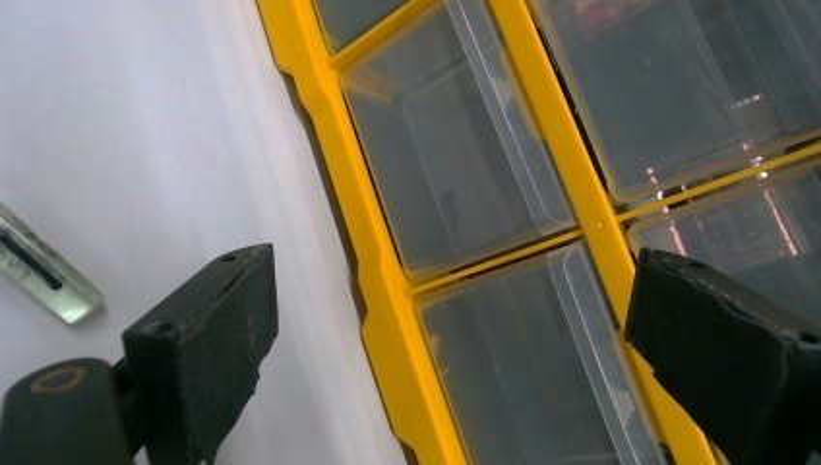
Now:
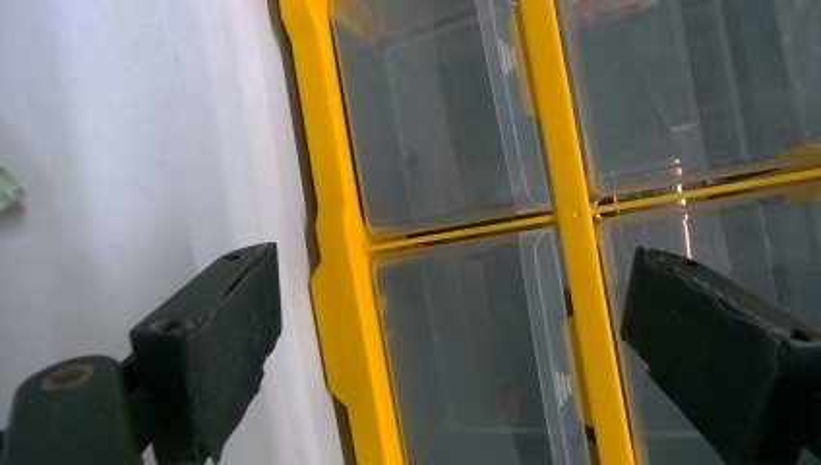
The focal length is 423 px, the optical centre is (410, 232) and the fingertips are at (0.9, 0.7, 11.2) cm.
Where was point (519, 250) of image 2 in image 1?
[549, 270]
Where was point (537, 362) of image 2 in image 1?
[590, 380]
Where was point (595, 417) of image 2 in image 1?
[666, 433]
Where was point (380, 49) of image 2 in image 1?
[395, 103]
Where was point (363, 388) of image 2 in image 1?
[424, 427]
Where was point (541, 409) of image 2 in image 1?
[606, 430]
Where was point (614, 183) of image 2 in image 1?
[634, 187]
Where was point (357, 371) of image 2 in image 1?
[416, 411]
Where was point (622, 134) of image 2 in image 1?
[632, 137]
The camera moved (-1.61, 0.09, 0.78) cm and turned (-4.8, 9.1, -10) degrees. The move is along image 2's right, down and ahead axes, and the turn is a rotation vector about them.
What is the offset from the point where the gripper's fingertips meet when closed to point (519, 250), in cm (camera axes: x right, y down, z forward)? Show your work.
Match in image 1: (549, 270)
Lens distortion: small
Corrected for the turn = (549, 270) rotated by (4.8, -9.1, 10) degrees = (472, 251)
Shift in x = 472 − 519 = -47 px
Pixels from centre = 472 − 410 = 62 px
Depth = (focal length × move right − pixels from centre × move ahead) / shift = (423 × (-1.61) − 62 × 0.78) / (-47) = (-681.03 − 48.36) / (-47) = -729.39 / (-47) = 15.5 cm
Right of the camera = (x − centre x) × depth / focal length = (519 − 410) × 15.5 / 423 = 4.0 cm
Down from the camera = (y − centre y) × depth / focal length = (250 − 232) × 15.5 / 423 = 0.7 cm
From the fingertips = (right, down, depth) − fingertips = (4.0, 0.7, 15.5) − (0.9, 0.7, 11.2) = (3.1, 0.0, 4.3) cm
Between the fingers? no
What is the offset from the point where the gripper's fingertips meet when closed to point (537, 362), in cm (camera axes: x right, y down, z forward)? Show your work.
Match in image 1: (590, 380)
Lens distortion: small
Corrected for the turn = (590, 380) rotated by (4.8, -9.1, 10) degrees = (489, 357)
Shift in x = 489 − 537 = -48 px
Pixels from centre = 489 − 410 = 79 px
Depth = (focal length × move right − pixels from centre × move ahead) / shift = (423 × (-1.61) − 79 × 0.78) / (-48) = (-681.03 − 61.62) / (-48) = -742.65 / (-48) = 15.5 cm
Right of the camera = (x − centre x) × depth / focal length = (537 − 410) × 15.5 / 423 = 4.7 cm
Down from the camera = (y − centre y) × depth / focal length = (362 − 232) × 15.5 / 423 = 4.8 cm
From the fingertips = (right, down, depth) − fingertips = (4.7, 4.8, 15.5) − (0.9, 0.7, 11.2) = (3.8, 4.1, 4.3) cm
Between the fingers? no
